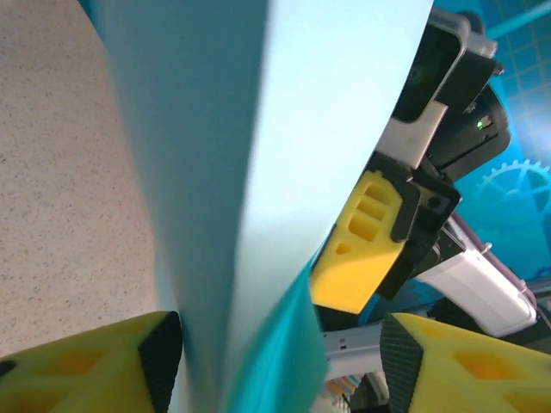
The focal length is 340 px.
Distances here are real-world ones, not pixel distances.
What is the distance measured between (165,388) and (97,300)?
14.55 inches

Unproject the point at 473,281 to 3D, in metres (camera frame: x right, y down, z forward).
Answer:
(0.195, 0.075, 0.327)

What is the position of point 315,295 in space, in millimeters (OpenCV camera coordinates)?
(13, 29, 110)

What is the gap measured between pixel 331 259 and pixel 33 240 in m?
0.373

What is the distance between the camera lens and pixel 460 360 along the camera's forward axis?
0.220 ft

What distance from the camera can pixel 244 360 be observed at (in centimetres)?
8.9

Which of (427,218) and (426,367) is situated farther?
(427,218)

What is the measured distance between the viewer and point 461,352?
0.225 feet

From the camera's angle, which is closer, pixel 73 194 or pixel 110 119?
pixel 73 194

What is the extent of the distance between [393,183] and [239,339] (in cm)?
9.4

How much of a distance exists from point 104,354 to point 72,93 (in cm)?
53.1

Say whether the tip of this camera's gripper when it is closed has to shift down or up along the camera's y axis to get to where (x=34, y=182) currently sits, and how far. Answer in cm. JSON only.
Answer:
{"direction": "up", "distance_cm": 6.1}

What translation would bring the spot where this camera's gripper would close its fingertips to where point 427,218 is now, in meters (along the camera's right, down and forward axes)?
(0.080, -0.028, 0.086)

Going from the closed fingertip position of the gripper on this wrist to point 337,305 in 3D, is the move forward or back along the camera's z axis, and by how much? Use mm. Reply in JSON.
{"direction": "forward", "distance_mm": 25}

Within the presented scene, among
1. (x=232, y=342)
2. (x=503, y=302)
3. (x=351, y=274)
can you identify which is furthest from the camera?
(x=503, y=302)

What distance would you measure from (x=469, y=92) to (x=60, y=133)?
47.7cm

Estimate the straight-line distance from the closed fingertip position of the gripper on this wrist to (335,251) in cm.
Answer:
3.2

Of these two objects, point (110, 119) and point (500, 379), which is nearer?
point (500, 379)

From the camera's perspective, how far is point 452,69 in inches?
5.15

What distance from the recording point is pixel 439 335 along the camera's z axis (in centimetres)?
7.4

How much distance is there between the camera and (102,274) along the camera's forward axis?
0.417 metres

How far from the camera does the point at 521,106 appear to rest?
552 mm

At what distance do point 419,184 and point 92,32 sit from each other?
0.640 meters

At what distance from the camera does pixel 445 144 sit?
22.0 centimetres

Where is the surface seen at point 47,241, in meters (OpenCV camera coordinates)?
(-0.254, 0.039, 0.370)

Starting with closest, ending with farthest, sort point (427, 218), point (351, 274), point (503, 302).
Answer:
point (351, 274) < point (427, 218) < point (503, 302)

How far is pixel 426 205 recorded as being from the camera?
0.177 metres
